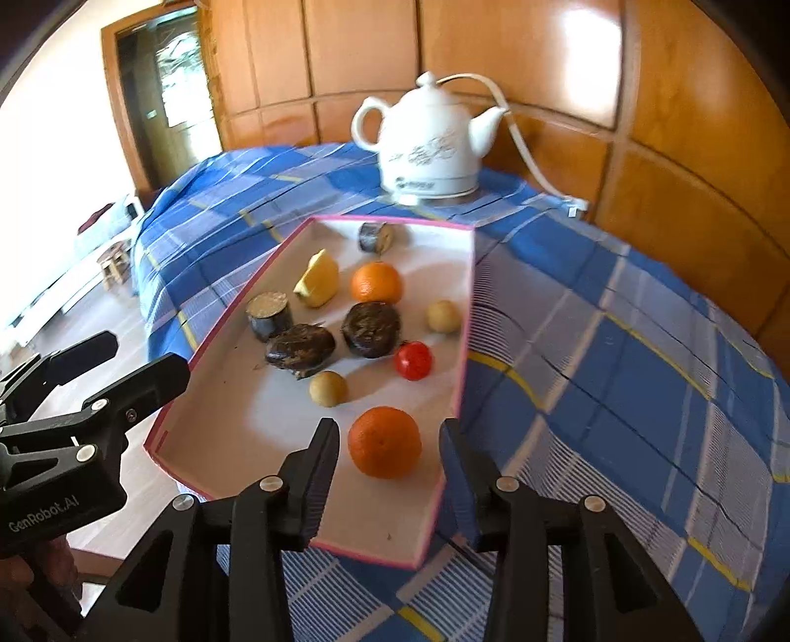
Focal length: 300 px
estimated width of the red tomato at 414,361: 2.6 centimetres
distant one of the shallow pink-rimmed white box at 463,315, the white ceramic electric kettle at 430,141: The white ceramic electric kettle
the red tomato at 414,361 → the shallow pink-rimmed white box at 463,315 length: 5.6 centimetres
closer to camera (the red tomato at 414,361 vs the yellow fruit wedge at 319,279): The red tomato
